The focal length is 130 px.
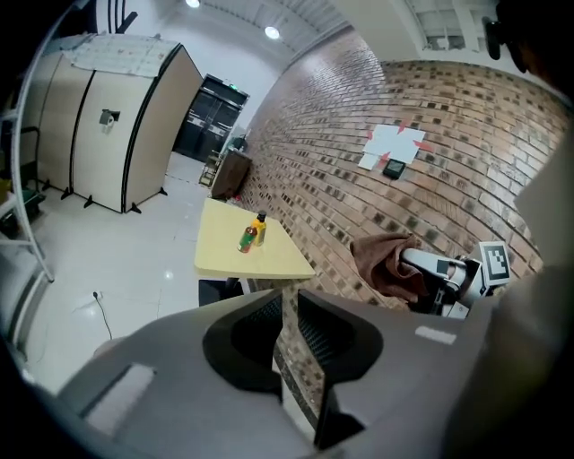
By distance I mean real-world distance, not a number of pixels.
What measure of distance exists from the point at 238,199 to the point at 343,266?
1745mm

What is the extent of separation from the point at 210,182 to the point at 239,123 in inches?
112.43

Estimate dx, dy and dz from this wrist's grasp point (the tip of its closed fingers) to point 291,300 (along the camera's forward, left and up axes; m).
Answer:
(0.729, -0.007, -0.449)

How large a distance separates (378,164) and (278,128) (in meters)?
1.806

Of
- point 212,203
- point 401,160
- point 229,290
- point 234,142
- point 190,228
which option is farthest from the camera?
point 234,142

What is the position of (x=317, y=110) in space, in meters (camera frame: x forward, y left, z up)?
(1.140, -0.293, 1.207)

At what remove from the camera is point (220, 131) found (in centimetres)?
391.9

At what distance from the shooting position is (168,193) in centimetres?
180.4

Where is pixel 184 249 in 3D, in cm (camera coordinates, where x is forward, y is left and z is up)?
(120.6, 110.1, -24.8)

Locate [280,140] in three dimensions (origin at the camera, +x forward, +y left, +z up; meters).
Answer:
(1.622, 0.115, 1.149)

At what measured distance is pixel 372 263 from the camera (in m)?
0.209

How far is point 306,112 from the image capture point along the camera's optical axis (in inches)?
51.23

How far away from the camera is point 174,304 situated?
2.439ft

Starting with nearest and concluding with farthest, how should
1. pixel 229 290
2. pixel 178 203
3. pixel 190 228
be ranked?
pixel 229 290, pixel 190 228, pixel 178 203

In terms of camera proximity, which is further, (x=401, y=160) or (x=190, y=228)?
(x=190, y=228)

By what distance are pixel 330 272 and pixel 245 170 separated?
2128mm

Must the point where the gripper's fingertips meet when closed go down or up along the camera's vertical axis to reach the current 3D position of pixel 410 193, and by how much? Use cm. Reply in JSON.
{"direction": "up", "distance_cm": 19.6}

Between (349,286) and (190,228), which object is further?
(190,228)

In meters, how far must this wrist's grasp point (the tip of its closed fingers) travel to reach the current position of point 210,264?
0.419

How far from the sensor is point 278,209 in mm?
1227

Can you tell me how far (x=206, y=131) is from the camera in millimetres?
3721

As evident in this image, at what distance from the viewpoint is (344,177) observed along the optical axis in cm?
74.6

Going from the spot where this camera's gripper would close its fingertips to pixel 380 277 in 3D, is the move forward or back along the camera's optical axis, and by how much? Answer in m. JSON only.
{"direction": "forward", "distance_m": 0.091}

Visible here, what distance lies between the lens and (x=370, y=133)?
2.123ft

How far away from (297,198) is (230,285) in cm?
85.4

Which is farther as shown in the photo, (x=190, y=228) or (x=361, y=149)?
(x=190, y=228)

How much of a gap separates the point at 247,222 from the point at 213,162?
9.553ft
